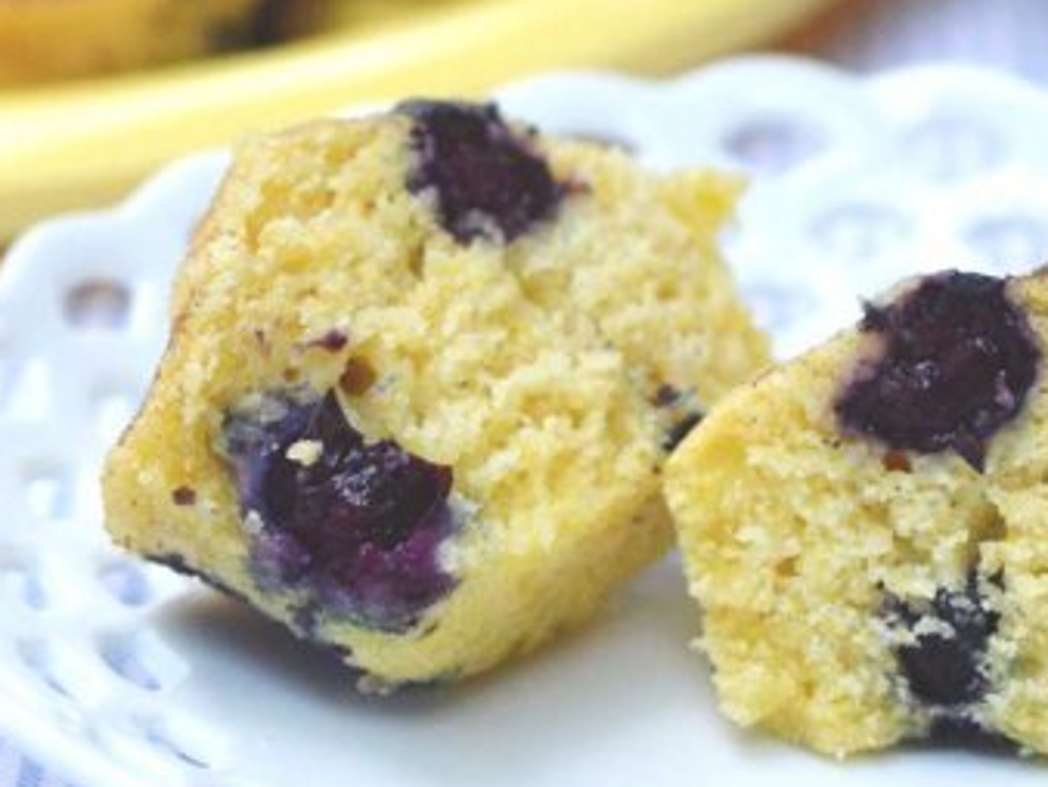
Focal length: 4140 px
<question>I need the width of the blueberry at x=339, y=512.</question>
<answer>0.5 inches</answer>
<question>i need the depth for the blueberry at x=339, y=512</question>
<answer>10.6 inches</answer>
